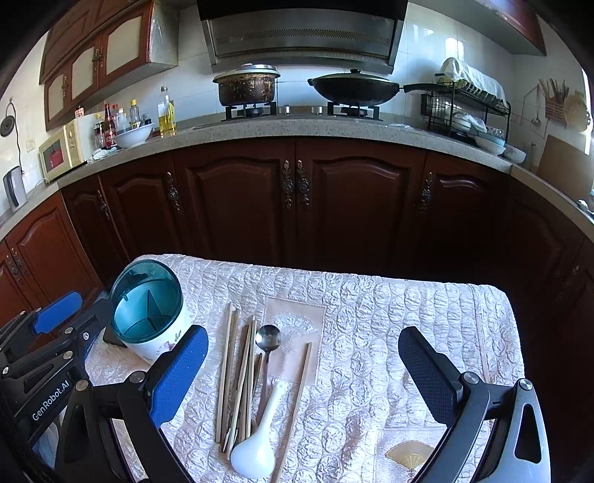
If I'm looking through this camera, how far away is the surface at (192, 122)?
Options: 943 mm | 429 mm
943 mm
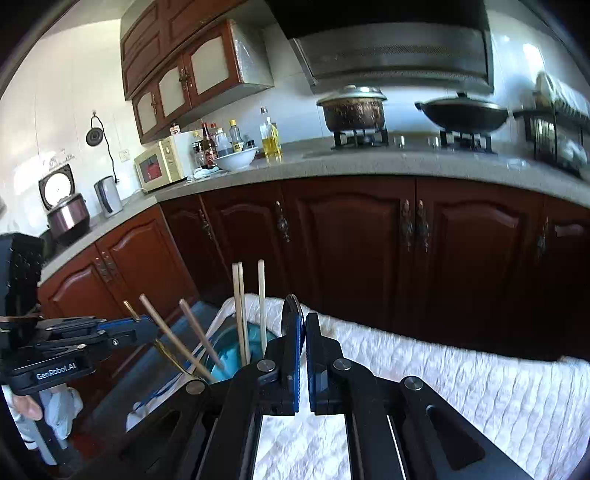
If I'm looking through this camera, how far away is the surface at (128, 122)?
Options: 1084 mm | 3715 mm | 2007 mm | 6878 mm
1084 mm
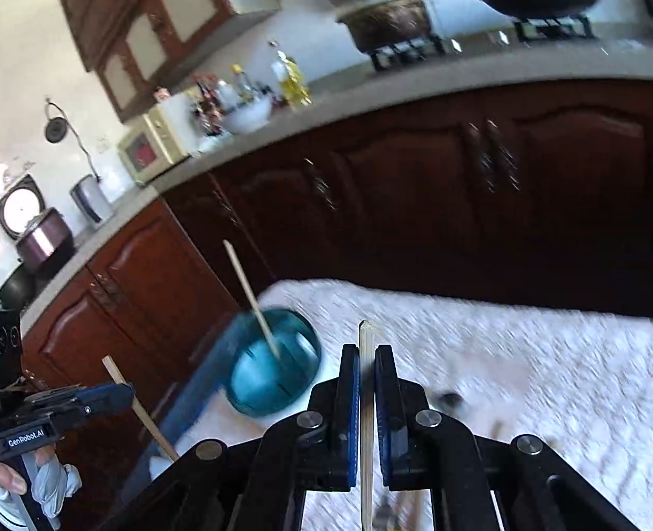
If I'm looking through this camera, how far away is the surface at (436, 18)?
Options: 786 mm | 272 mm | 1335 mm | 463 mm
786 mm
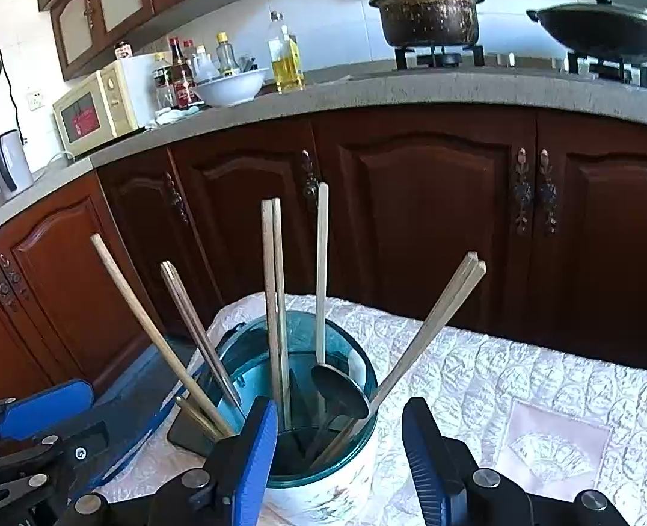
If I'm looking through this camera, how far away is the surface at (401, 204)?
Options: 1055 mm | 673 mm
673 mm
